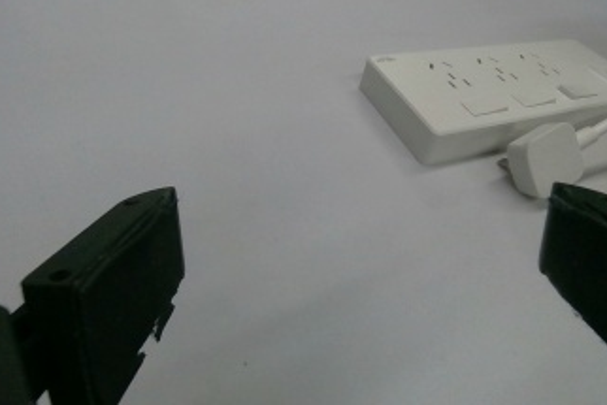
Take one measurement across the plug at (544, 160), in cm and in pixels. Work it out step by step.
Physical size ≈ 3.9 cm
Endpoints: (513, 178), (577, 142)
Apparent size = √((577 − 513)² + (178 − 142)²) = 73 px
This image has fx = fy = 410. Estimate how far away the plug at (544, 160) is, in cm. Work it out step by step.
Distance = focal length × physical size ÷ apparent size = 410 × 3.9 ÷ 73 = 21.9 cm
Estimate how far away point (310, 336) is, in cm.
16.2
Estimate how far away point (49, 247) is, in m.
0.171
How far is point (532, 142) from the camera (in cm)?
22.0
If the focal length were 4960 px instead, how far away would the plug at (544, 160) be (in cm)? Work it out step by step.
Distance = focal length × physical size ÷ apparent size = 4960 × 3.9 ÷ 73 = 265.0 cm
